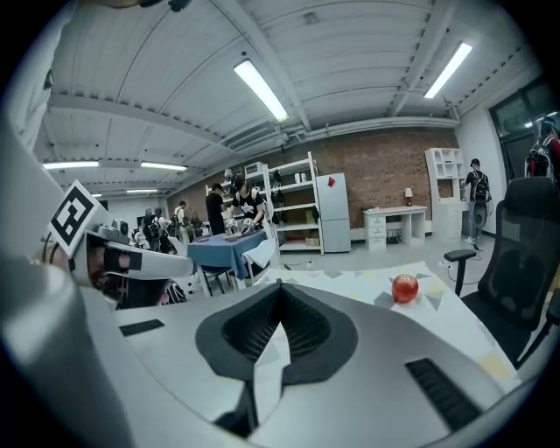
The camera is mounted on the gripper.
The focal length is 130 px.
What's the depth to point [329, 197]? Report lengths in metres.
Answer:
roughly 2.31 m
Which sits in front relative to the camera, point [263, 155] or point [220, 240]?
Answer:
point [220, 240]
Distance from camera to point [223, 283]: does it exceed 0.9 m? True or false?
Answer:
true
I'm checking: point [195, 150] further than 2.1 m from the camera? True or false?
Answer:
true
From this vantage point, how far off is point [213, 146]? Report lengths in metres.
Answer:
roughly 2.73 m
